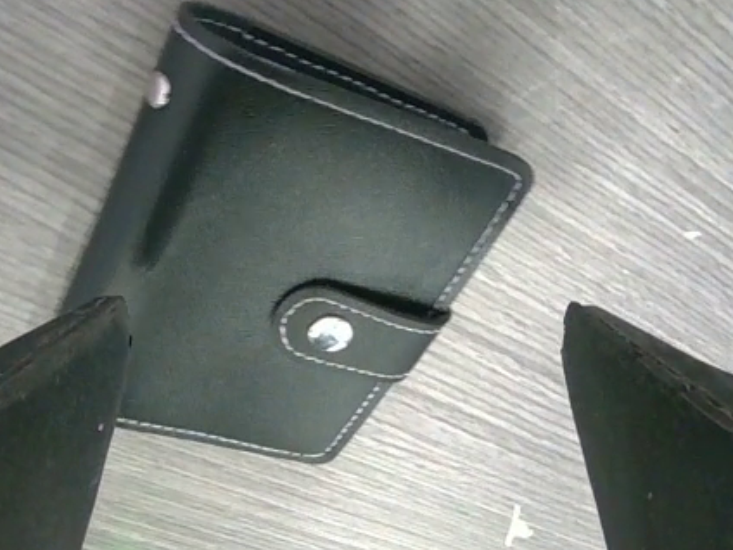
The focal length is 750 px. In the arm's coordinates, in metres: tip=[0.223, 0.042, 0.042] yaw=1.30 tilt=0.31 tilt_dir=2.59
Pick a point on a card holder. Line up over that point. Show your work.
Card holder: pixel (312, 201)
Where the gripper would land: (334, 266)
Error right in the image ≈ -0.005 m
Error up in the image ≈ 0.016 m
Image right, in the arm's axes = (cos(yaw), sin(yaw)) = (cos(1.30), sin(1.30)) = (0.267, 0.964)
Image up, in the arm's axes = (-sin(yaw), cos(yaw)) = (-0.964, 0.267)
Move = error right × image right + error up × image up = -0.005 × (0.267, 0.964) + 0.016 × (-0.964, 0.267) = (-0.017, -0.001) m
Goal = tip + move = (0.223, 0.042) + (-0.017, -0.001) = (0.206, 0.041) m
Length of the move = √((-0.017)² + (-0.001)²) = 0.017 m
Lined up before the move (within 0.02 m)? 0.017 < 0.02, so yes
